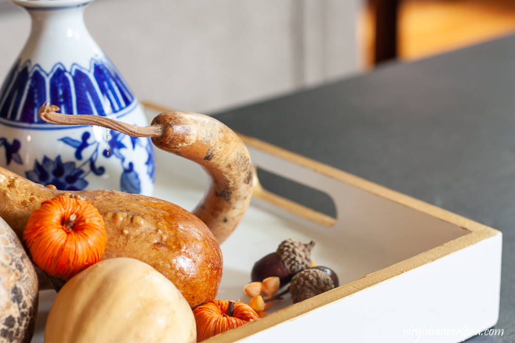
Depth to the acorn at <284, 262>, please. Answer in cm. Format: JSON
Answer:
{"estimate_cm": 50.7}
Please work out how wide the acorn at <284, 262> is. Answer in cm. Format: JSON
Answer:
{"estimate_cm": 2.0}
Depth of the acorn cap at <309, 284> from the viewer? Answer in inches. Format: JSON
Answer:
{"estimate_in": 19.0}
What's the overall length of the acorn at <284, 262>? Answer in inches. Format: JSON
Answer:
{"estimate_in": 1.6}
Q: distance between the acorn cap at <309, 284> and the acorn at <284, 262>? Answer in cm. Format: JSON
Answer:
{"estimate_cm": 3.0}
